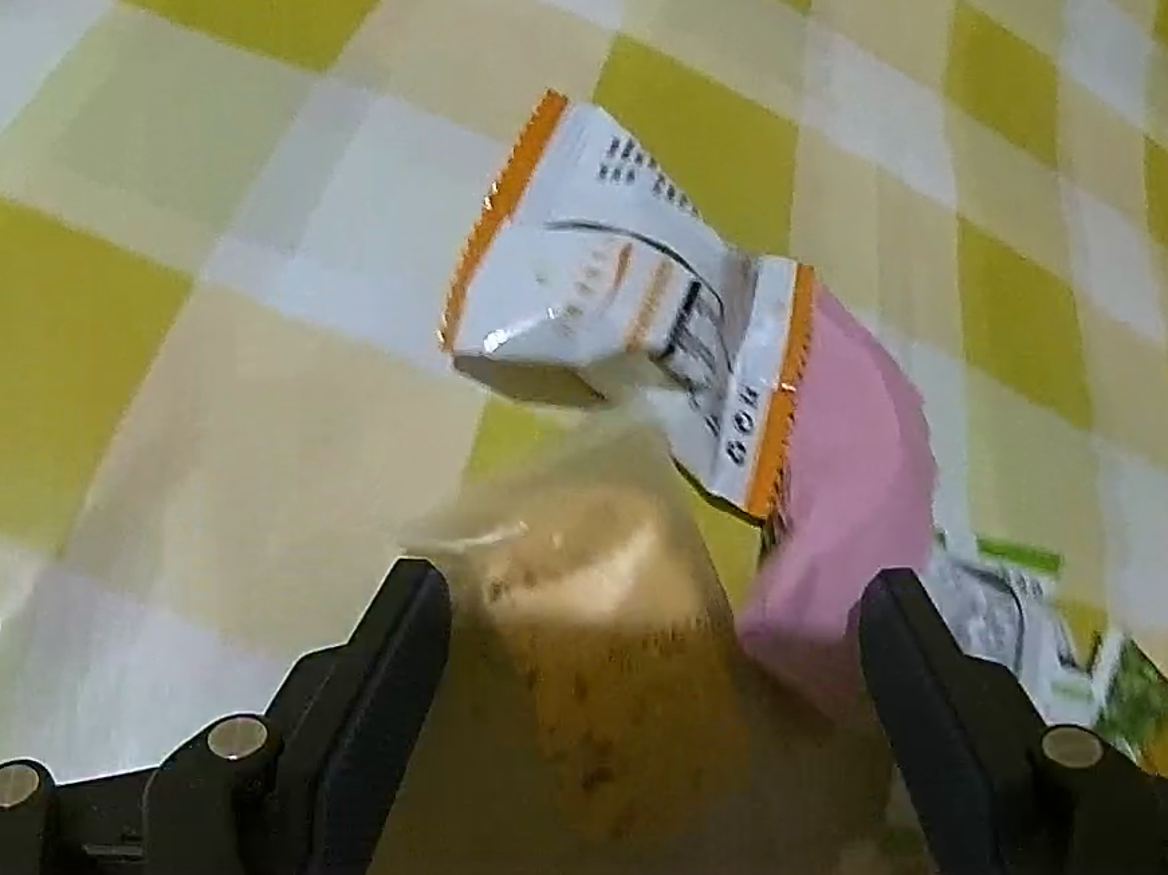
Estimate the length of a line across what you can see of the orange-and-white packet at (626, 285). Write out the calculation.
Physical size: about 6.2 cm
Endpoints: (483, 208), (798, 378)
Size in the image = sqrt((798 - 483)^2 + (378 - 208)^2) = 358 px
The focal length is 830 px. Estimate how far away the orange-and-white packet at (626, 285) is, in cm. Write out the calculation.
Distance from the camera = focal length * physical size / size in the image = 830 * 6.2 / 358 = 14.4 cm
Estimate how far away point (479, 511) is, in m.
0.13
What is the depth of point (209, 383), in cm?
11.7
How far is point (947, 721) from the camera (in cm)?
7.7
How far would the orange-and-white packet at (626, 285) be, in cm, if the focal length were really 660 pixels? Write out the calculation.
Distance from the camera = focal length * physical size / size in the image = 660 * 6.2 / 358 = 11.4 cm
